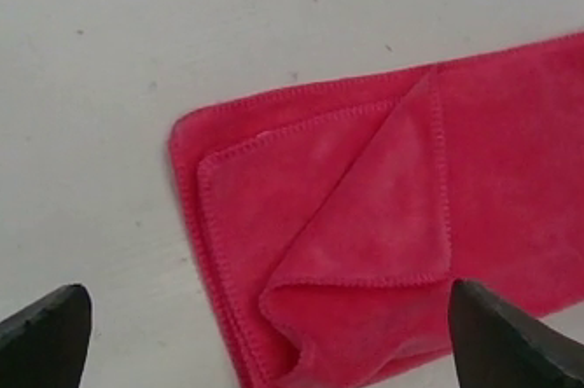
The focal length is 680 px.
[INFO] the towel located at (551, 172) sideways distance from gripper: right by 6 in
